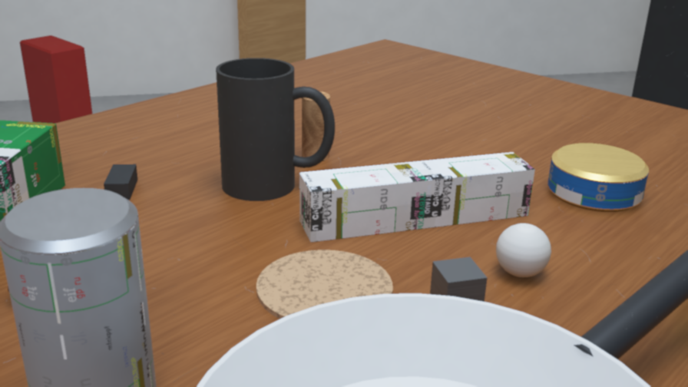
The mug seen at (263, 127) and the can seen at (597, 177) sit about twenty-nine centimetres from each other.
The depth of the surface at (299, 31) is two hundred eighty-five centimetres.
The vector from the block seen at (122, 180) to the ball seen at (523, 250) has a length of thirty-five centimetres.
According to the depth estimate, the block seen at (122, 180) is sixty-six centimetres from the camera.
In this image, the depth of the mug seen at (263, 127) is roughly sixty-three centimetres.
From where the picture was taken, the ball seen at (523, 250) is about fifty-three centimetres away.
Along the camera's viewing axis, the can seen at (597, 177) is sixty-five centimetres out.
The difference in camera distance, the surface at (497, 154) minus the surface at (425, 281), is eleven centimetres.
